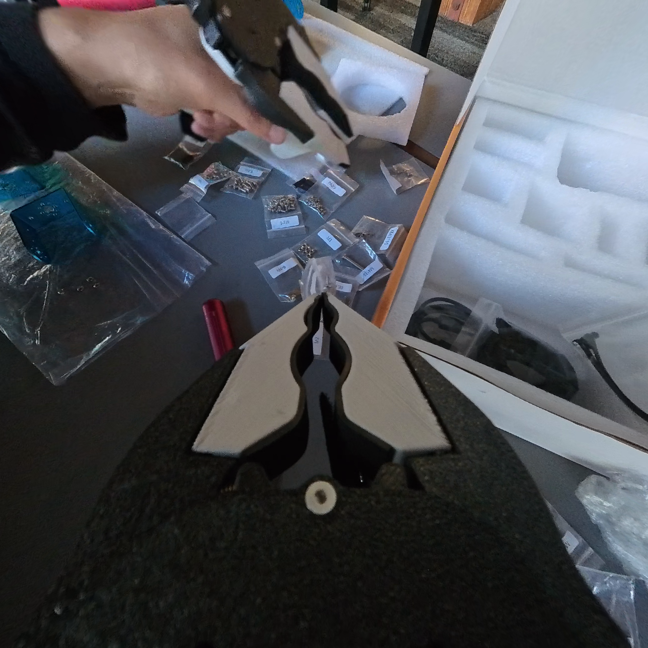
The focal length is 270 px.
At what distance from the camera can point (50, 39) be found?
0.616 ft

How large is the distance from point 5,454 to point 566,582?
35.0cm

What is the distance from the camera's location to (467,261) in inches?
8.75

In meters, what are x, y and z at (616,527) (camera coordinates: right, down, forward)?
(0.201, 0.139, 0.187)

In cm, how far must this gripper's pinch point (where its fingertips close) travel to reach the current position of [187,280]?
18.6

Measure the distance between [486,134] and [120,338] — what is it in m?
0.390

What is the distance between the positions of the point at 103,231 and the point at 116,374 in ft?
0.545

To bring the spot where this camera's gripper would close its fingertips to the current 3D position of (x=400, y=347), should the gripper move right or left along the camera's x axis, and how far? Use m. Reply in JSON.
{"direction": "right", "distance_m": 0.028}

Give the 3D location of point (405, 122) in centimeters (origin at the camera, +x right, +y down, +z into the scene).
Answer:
(9.9, -24.6, 33.1)

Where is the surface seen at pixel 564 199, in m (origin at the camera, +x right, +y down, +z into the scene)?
(0.203, -0.105, 0.230)

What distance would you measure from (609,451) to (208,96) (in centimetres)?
36.7

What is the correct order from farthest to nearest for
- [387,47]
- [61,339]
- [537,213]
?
[387,47] → [61,339] → [537,213]

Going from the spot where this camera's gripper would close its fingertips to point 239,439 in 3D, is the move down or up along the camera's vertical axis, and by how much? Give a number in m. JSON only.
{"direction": "down", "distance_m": 0.043}

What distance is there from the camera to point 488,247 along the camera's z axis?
21.0 cm

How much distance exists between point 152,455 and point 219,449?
0.050 ft

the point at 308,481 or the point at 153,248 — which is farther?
the point at 153,248

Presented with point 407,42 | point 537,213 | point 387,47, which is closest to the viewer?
point 537,213

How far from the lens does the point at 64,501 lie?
20.7 cm

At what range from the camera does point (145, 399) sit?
234 millimetres

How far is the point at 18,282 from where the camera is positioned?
0.274 meters

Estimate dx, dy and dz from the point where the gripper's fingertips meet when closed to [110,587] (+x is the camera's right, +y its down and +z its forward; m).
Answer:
(-0.031, 0.055, -0.111)

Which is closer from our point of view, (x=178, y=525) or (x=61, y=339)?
(x=178, y=525)

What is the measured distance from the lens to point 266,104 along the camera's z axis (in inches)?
7.98

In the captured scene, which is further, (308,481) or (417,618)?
(308,481)

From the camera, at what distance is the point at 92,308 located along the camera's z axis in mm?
264

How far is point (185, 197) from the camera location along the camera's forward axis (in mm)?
313

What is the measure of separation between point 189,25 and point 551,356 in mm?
365
